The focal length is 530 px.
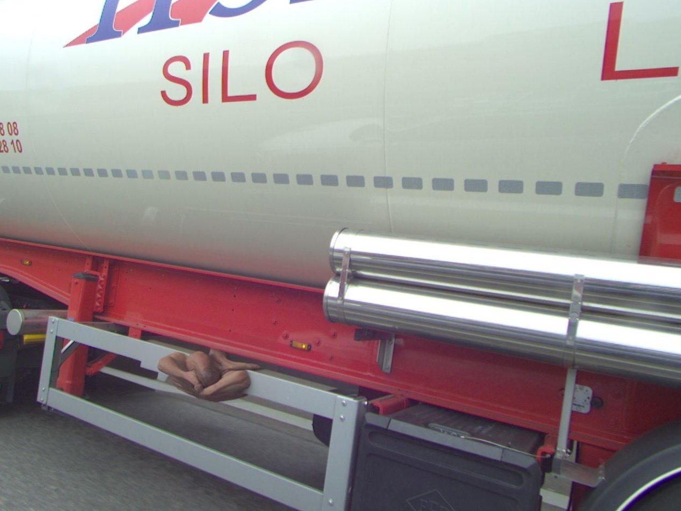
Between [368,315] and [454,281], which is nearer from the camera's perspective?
[454,281]

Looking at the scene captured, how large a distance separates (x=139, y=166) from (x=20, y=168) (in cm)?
127

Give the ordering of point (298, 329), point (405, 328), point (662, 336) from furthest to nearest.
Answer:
1. point (662, 336)
2. point (298, 329)
3. point (405, 328)

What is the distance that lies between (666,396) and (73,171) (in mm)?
3807

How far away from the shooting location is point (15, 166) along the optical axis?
3.57 meters

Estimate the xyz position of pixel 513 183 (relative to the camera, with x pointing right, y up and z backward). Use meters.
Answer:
(0.62, 0.25, -2.00)

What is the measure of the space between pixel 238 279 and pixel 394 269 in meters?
0.95

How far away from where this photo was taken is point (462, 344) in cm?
248

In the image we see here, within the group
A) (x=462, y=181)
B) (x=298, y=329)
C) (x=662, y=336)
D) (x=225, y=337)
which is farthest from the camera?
(x=662, y=336)

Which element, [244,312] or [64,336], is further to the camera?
[64,336]

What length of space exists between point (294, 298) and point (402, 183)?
1.00 meters

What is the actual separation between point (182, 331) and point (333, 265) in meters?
1.07

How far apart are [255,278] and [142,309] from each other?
93cm

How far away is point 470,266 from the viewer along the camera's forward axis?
7.63ft

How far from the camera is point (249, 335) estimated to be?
3016mm

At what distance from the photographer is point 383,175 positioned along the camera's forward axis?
2286 millimetres

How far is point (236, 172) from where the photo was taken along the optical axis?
2.64 m

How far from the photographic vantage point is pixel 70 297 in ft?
15.0

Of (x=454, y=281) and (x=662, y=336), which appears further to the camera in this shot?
(x=662, y=336)

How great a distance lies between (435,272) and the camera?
2.44 meters

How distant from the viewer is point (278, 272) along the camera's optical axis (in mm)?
3017

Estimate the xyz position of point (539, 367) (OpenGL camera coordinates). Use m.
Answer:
(0.76, -0.42, -2.12)

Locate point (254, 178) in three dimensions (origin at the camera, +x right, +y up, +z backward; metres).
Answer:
(-0.43, 0.37, -2.62)
